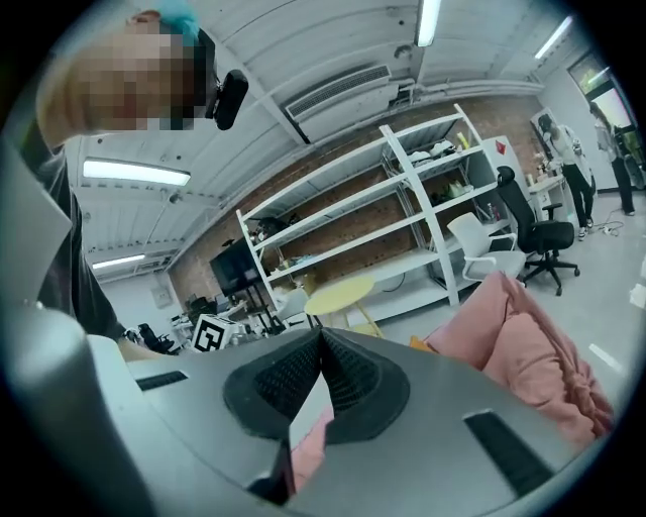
Of the surface at (262, 146) and the surface at (215, 210), is the latter farther from the camera? Yes or no?
Answer:
Yes.
Of the surface at (455, 256) and the surface at (310, 311), is the latter farther from the camera? Yes or no?
Answer:
No.
Of the surface at (368, 166) and the surface at (225, 273), is the latter farther from the camera? Yes or no?
Answer:
Yes.
In this picture, how far from the camera is the surface at (441, 220) (cm)? Tell me briefly.
Answer:
Around 173 cm.
